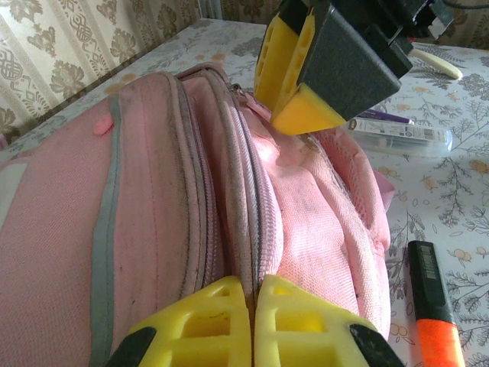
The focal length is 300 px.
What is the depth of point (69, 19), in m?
0.499
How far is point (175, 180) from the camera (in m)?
0.135
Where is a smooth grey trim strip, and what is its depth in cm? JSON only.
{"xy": [102, 248], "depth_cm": 14.4}
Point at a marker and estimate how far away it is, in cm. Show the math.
Pixel: (435, 320)
Edges: (414, 309), (448, 301)
Apparent size = sqrt((448 - 414)**2 + (309 - 301)**2) = 35 px
Actual size ~ 2.6 cm
Distance = focal length * actual size / apparent size = 300 * 2.6 / 35 = 22.3 cm
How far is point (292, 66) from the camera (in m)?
0.160
